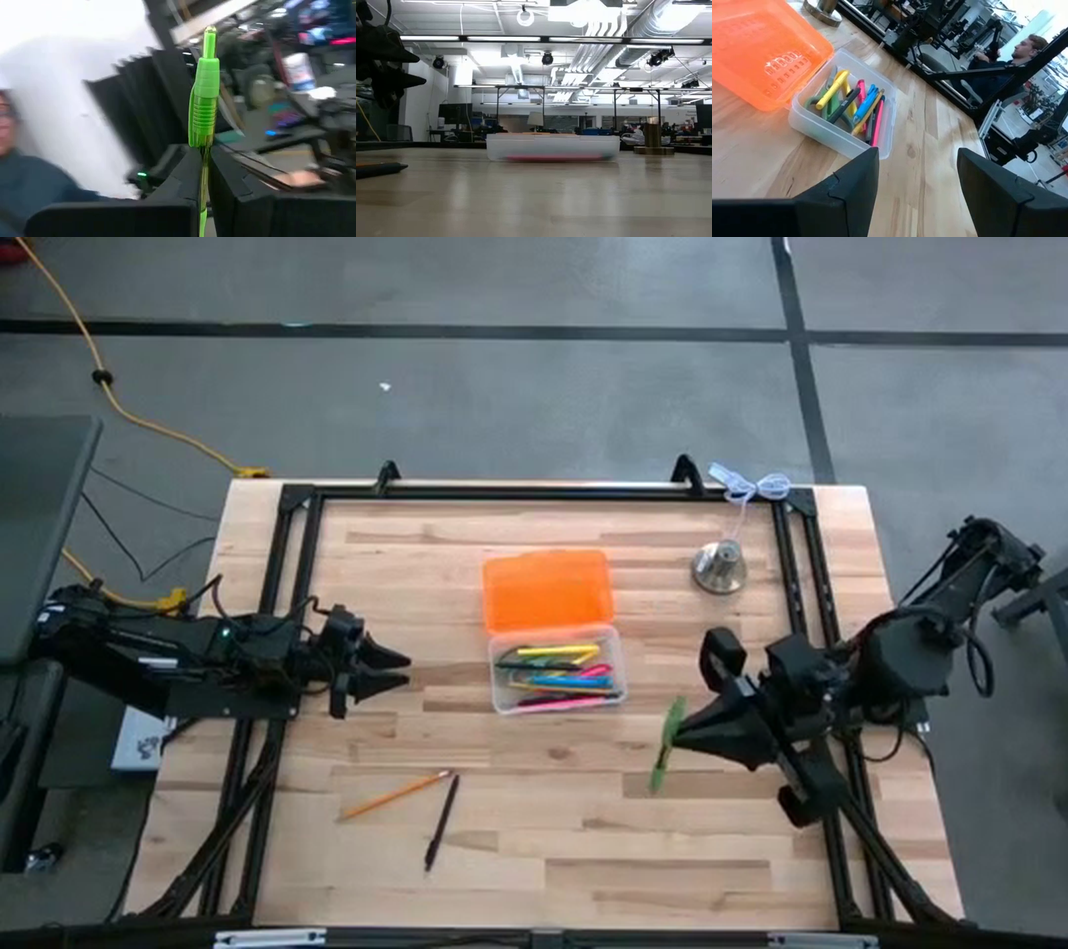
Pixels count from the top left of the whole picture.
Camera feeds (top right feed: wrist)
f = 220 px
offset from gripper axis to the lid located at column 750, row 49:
210 mm left, then 49 mm up
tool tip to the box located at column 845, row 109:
218 mm
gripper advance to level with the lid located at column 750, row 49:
200 mm
